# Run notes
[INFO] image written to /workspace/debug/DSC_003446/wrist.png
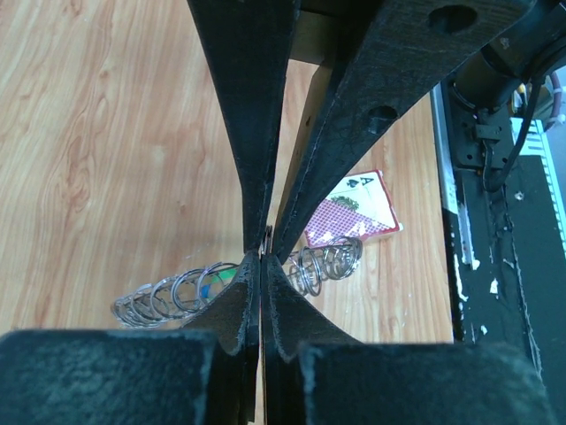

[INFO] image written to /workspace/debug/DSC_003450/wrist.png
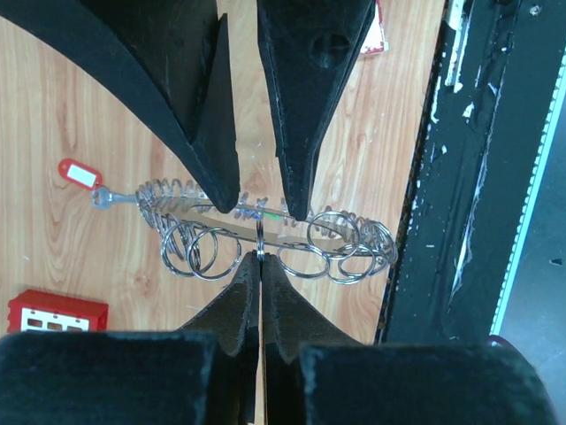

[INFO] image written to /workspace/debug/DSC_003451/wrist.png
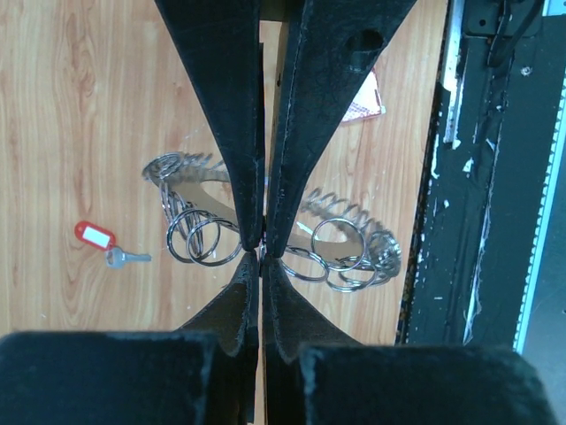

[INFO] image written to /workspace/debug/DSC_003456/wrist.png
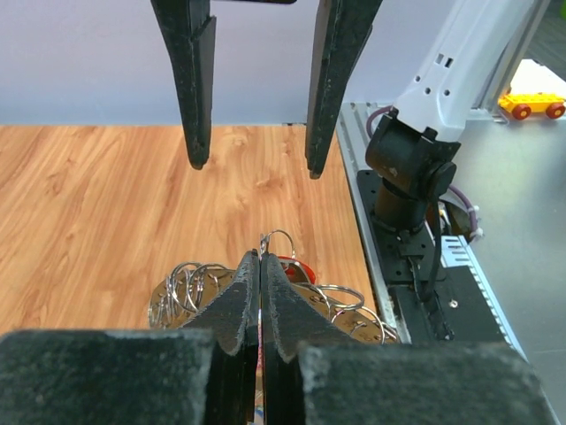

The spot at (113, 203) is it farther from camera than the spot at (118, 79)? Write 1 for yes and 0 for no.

0

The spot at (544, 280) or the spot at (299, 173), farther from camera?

the spot at (299, 173)

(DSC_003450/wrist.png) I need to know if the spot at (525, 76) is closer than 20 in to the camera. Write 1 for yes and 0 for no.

1

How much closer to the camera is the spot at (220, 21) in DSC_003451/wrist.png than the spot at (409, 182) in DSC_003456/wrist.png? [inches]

13.2 in

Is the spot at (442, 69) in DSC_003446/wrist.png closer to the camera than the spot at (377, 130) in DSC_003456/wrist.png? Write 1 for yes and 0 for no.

1

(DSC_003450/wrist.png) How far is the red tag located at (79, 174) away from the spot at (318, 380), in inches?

about 16.8 in

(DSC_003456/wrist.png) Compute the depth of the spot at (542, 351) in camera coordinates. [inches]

about 15.3 in

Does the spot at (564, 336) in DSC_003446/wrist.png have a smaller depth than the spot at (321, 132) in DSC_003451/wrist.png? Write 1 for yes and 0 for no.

0

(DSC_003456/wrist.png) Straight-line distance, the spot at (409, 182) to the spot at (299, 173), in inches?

about 8.2 in

